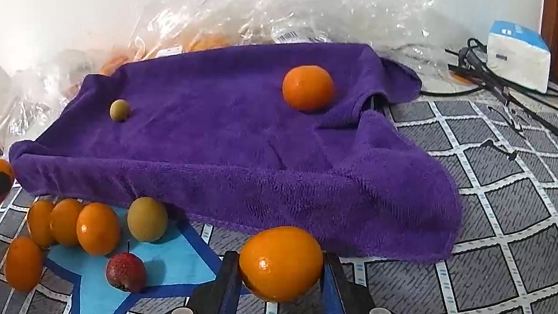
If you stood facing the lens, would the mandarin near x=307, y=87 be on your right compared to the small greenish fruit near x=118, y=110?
no
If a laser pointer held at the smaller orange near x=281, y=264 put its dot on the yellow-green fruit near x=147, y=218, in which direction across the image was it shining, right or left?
left
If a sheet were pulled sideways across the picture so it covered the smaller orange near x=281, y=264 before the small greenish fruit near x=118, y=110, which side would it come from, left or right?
right
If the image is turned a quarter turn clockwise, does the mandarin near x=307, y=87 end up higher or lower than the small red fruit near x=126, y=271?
lower
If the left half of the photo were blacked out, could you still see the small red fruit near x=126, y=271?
no
